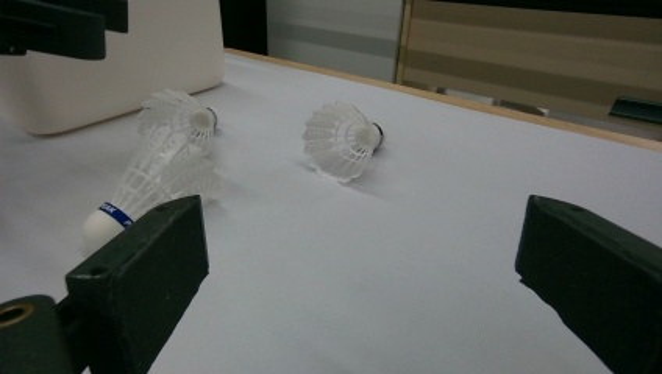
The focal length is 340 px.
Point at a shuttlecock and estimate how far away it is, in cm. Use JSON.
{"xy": [344, 137], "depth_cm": 27.3}
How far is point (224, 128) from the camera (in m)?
0.352
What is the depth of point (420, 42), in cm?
142.0
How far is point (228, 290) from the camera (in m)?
0.180
